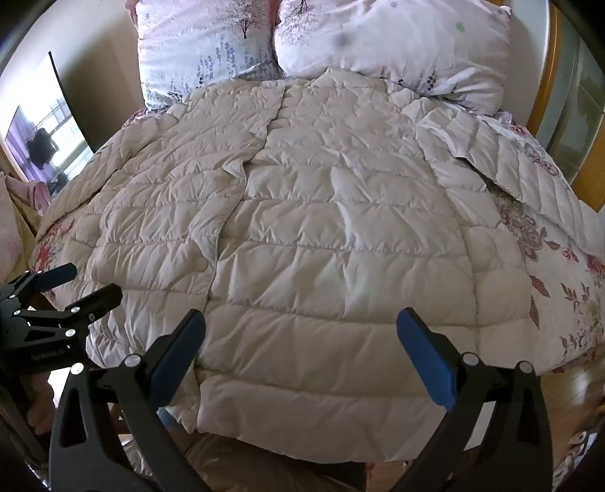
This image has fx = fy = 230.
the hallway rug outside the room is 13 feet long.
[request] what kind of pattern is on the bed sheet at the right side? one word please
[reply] floral
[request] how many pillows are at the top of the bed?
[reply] there are two pillows at the top of the bed.
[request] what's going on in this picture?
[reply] a cream quilted coat is spread out on a bed with a flowery sheet and pillows, with black gripper fingers in the foreground.
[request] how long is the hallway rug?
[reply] 13 feet long
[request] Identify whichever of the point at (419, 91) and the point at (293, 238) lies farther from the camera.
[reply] the point at (419, 91)
